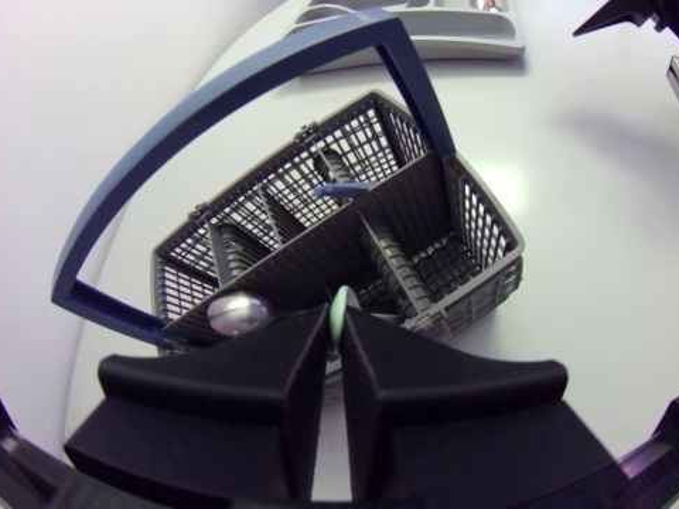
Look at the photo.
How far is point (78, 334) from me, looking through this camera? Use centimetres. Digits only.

45.1

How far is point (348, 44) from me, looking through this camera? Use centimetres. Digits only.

9.0

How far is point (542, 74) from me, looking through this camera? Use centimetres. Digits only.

28.1

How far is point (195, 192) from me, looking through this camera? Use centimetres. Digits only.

43.1

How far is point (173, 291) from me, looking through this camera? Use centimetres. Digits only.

23.3

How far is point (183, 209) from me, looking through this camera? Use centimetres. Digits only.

43.0

